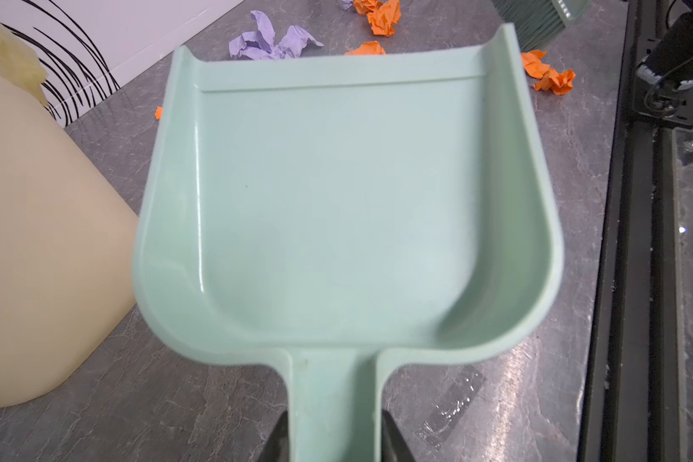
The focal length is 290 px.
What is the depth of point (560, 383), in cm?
23.4
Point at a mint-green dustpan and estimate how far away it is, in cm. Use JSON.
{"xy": [342, 199], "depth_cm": 12.2}
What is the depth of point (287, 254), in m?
0.12
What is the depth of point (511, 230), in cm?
10.5
